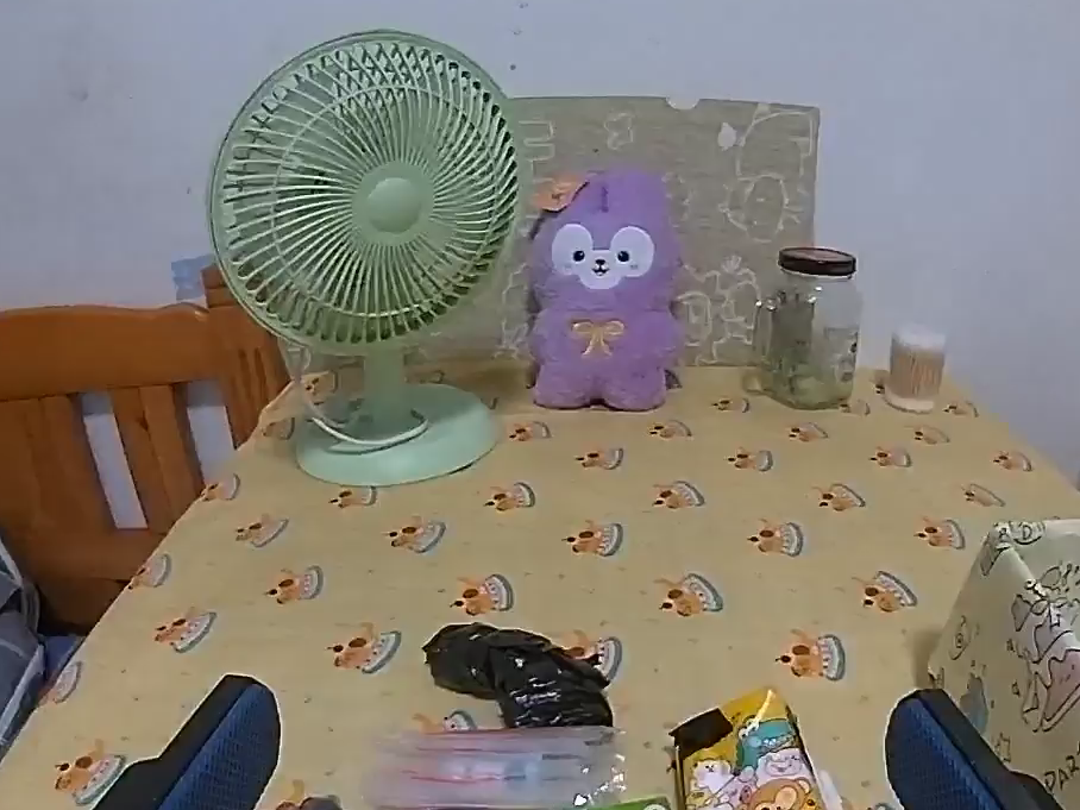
<question>On which side should I place a label so it sits over the green fan @ (369, 238), left or right?</question>
<answer>left</answer>
<question>If the gripper traveled in a straight line from the camera to each object, which trip would be longer, the green fan @ (369, 238) or the cartoon-print pack @ (742, 755)?</question>
<answer>the green fan</answer>
<question>With sorted(objs, key=lambda o: o.x), would the green fan @ (369, 238) appear after or before a detection at the image's centre column?</question>
<answer>before</answer>
<question>Scanning the photo from top to bottom, do you reach the worktop @ (808, 500) before the cartoon-print pack @ (742, 755)?</question>
<answer>yes</answer>
